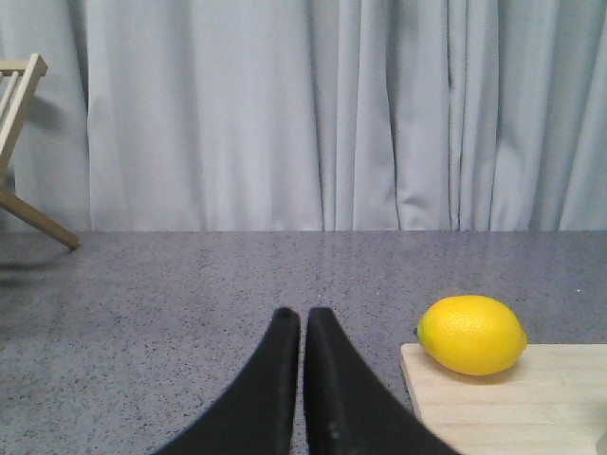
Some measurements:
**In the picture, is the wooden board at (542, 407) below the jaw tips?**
Yes.

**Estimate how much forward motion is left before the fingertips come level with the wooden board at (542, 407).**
19.7 centimeters.

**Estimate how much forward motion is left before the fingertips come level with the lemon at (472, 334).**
22.5 centimeters.

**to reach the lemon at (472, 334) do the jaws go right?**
Yes.

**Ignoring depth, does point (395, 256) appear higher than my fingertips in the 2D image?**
Yes.

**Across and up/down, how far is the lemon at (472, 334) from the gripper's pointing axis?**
14.1 centimeters to the right; 15.9 centimeters down.

